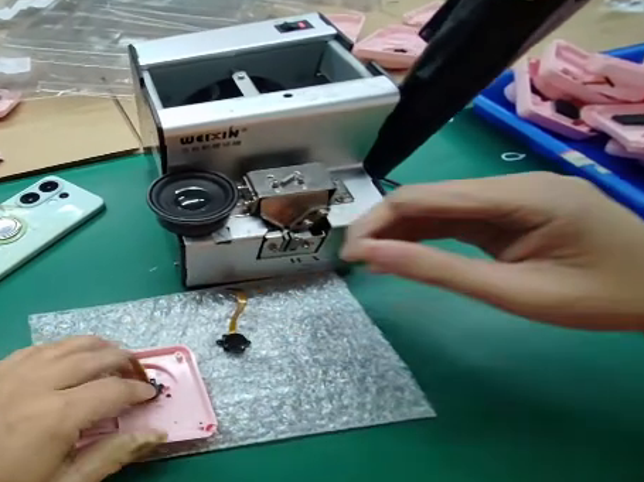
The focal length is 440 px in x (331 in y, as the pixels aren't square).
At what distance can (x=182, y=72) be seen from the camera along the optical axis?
0.911ft

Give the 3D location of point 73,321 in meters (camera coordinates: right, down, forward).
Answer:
(-0.157, 0.074, 0.264)

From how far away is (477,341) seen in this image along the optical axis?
1.188 feet

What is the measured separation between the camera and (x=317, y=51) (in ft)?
1.025

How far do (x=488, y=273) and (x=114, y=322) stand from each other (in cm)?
20.5

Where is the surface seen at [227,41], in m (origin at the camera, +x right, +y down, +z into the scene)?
(-0.056, -0.169, 0.287)

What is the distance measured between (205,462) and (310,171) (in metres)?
0.223

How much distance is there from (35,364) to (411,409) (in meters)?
0.214

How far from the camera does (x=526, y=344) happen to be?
0.371 metres

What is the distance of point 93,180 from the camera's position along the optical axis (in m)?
0.369

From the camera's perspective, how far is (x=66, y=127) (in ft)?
1.382

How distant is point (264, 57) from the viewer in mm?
297

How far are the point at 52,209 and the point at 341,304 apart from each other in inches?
9.62

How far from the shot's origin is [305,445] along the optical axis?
0.271 meters

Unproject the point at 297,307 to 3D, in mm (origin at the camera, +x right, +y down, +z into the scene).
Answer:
(-16, 60, 324)

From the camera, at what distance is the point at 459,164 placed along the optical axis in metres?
0.526
